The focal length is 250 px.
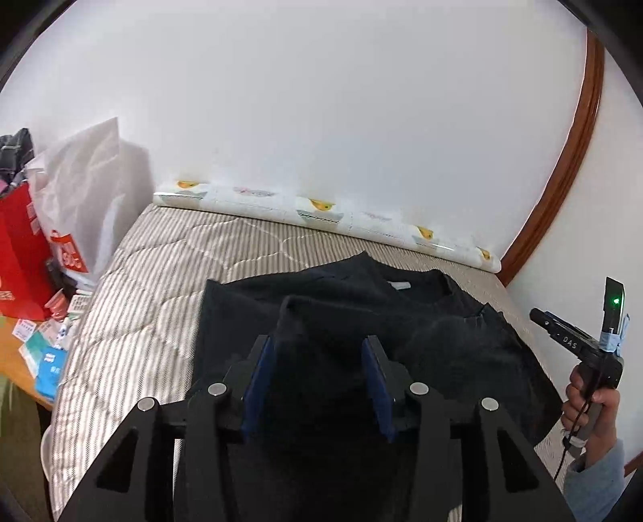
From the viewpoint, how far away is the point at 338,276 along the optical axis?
1.065 ft

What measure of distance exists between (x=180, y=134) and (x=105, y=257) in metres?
0.250

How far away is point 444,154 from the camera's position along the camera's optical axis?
0.419 m

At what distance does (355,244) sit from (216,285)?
27.8cm

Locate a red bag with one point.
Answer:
[20,249]

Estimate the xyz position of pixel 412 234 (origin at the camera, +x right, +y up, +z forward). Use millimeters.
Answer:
(199, 91, 487)

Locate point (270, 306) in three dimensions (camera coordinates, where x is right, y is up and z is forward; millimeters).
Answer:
(-48, -29, 250)

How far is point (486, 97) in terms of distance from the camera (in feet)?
1.074

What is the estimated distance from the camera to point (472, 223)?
546mm

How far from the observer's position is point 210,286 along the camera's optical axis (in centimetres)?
24.4

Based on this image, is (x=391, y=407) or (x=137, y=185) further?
(x=137, y=185)

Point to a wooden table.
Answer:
(16, 361)

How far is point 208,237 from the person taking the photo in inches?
13.46

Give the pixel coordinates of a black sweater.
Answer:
(330, 305)

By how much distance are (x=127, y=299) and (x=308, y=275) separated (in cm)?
22.5

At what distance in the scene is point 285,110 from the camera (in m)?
0.337

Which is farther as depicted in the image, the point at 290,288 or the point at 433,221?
the point at 433,221

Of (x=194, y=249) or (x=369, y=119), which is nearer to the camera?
(x=194, y=249)

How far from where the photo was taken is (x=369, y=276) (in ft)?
1.118

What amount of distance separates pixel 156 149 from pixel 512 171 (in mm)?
808

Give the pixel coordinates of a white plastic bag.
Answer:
[93,189]
